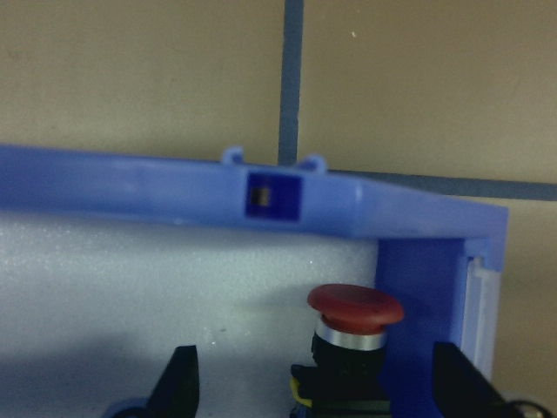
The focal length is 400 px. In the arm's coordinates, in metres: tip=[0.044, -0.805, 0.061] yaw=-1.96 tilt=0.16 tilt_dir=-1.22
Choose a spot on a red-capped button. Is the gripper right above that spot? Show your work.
Red-capped button: pixel (355, 326)
Spot straight below the gripper: (306, 345)
Error right in the image: about 0.016 m
Error up in the image: about 0.012 m
Image right, in the arm's axes = (cos(yaw), sin(yaw)) = (cos(-1.96), sin(-1.96)) = (-0.379, -0.925)
Image up, in the arm's axes = (-sin(yaw), cos(yaw)) = (0.925, -0.379)
Move = error right * image right + error up * image up = 0.016 * (-0.379, -0.925) + 0.012 * (0.925, -0.379) = (0.005, -0.019) m
New position = tip + move = (0.044, -0.805) + (0.005, -0.019) = (0.049, -0.824) m
Distance to move = sqrt(0.005^2 + (-0.019)^2) = 0.01965 m
Lined up (within 0.02 m)? 0.01965 < 0.02, so yes
